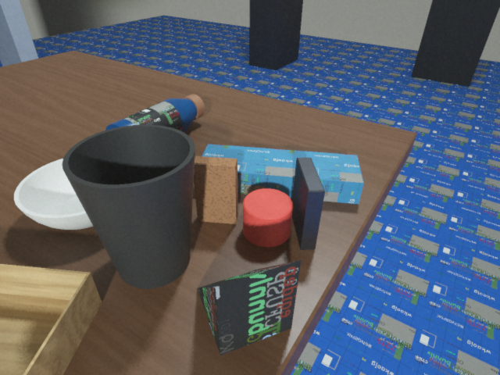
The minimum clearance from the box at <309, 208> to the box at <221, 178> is 46 millimeters.
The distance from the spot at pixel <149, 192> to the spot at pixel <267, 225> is 101 millimeters.
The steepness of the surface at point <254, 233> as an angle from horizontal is 90°.
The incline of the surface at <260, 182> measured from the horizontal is 90°.
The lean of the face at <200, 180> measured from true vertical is 0°.
